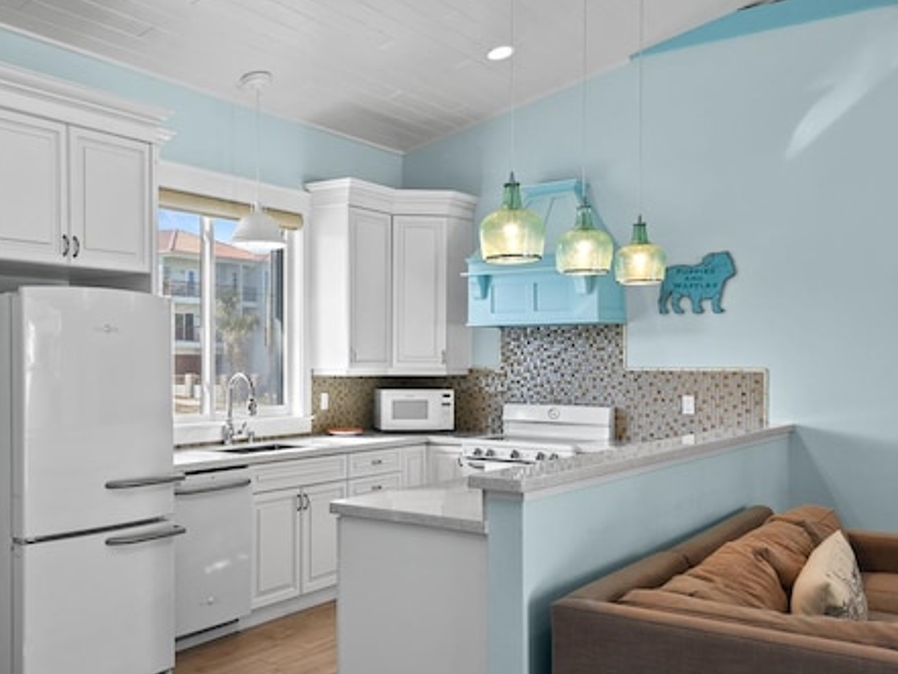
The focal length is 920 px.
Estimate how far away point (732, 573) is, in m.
2.814
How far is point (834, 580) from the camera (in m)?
2.826
